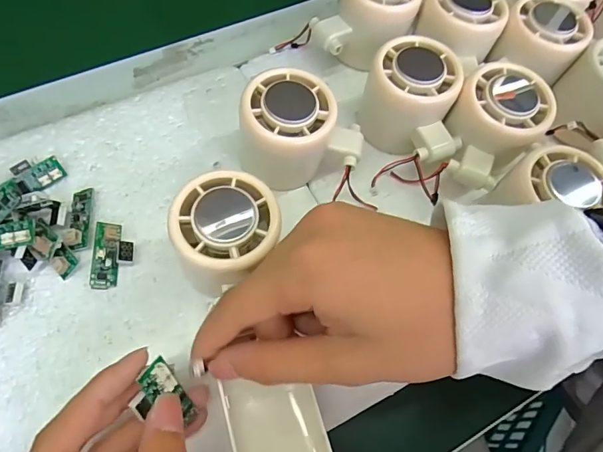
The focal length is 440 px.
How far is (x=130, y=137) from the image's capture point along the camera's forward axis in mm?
287

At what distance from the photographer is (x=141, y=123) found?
292 mm

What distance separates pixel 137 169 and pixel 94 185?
28mm

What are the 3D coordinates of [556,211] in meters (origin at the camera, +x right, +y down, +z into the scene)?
(0.101, -0.006, 0.177)

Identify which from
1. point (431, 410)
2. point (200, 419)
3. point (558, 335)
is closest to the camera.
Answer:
point (558, 335)

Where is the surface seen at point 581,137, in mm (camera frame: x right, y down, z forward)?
(188, -59, 301)

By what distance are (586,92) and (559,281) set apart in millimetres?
195

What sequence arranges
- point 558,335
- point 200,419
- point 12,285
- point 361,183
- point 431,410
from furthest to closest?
point 361,183 → point 431,410 → point 12,285 → point 200,419 → point 558,335

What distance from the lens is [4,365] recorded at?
22.4 centimetres

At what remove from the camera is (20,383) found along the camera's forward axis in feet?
0.727

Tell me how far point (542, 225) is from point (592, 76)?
177 millimetres

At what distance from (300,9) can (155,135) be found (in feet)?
0.576

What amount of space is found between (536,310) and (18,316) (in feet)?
0.827

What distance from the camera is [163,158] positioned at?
0.284m

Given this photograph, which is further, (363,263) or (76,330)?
(76,330)

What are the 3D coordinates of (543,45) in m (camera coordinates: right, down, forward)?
(0.159, -0.119, 0.294)

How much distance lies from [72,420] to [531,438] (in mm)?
611

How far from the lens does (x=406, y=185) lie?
29.7 cm

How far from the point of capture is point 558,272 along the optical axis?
0.533ft

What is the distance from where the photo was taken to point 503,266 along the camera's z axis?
16.5 cm

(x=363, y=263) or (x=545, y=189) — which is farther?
(x=545, y=189)

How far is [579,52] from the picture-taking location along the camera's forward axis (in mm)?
293

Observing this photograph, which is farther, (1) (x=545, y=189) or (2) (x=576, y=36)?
(2) (x=576, y=36)
